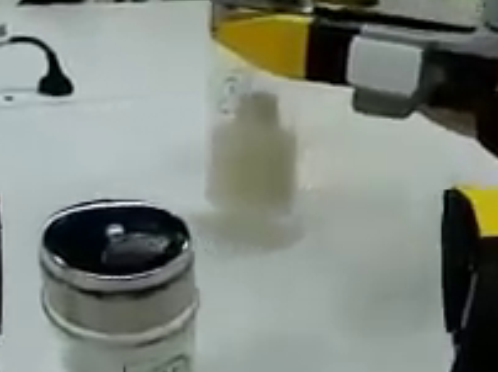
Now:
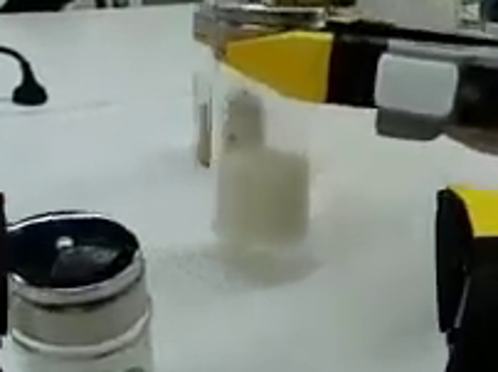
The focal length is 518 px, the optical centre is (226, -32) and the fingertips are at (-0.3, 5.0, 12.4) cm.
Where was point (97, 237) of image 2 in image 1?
[148, 225]
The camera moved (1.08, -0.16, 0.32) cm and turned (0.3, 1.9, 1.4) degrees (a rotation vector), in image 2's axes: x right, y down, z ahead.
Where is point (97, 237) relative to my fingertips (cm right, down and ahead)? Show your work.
Match in image 1: (148, 225)
Lens distortion: too large to triangulate
Depth by eye: about 12.9 cm
Right of the camera: about -3.6 cm
Down from the camera: about 7.6 cm
From the fingertips = (right, down, depth) - fingertips = (-3.6, 7.6, 12.9) - (-0.3, 5.0, 12.4) = (-3.3, 2.6, 0.5) cm
Between the fingers? no
